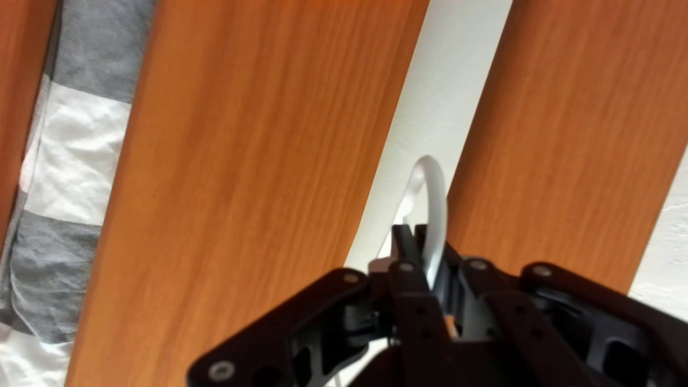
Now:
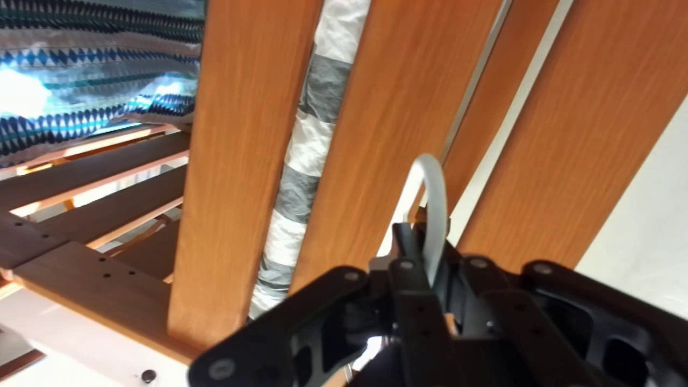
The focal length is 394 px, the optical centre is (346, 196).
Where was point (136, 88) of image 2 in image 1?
out of view
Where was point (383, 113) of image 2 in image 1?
[172, 323]
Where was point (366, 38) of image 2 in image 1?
[121, 188]
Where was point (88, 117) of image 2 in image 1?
out of view
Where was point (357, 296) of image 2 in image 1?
on the gripper
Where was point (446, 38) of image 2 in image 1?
[279, 189]
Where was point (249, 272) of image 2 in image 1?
out of view
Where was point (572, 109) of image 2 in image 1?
hidden
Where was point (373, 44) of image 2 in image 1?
[138, 200]
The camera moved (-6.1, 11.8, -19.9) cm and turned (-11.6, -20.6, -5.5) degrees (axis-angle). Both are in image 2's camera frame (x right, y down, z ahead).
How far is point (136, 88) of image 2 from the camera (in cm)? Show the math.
In image 1: out of view, so can't triangulate
Estimated depth ≈ 132.6 cm
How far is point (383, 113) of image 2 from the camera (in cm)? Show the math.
In image 1: (172, 323)
Lens distortion: small
With the camera's turn undone = (172, 323) rotated by (11.6, 20.6, 5.5) degrees = (321, 223)
Shift in y = 223 - 113 = 110 px
Pixels from centre = 223 - 196 = 27 px
Depth = (focal length · move down - pixels from centre · move ahead) / shift = (394 · 11.8 - 27 · (-19.9)) / 110 = (4649.2 - (-537.3)) / 110 = 5186.5 / 110 = 47.1 cm
